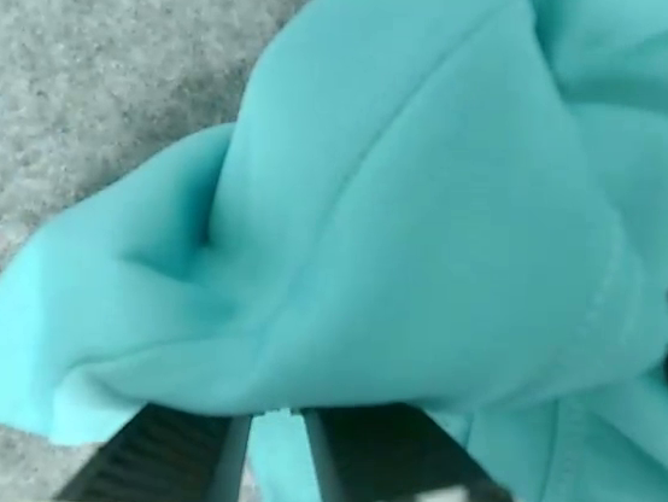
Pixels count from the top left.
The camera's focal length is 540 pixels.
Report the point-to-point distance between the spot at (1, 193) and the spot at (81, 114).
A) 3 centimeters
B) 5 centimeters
A
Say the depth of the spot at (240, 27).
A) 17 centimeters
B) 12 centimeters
B
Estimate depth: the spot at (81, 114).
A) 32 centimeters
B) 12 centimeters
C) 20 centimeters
B
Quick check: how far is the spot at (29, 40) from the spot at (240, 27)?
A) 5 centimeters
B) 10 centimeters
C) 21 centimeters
A
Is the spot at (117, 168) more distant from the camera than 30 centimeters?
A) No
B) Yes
A
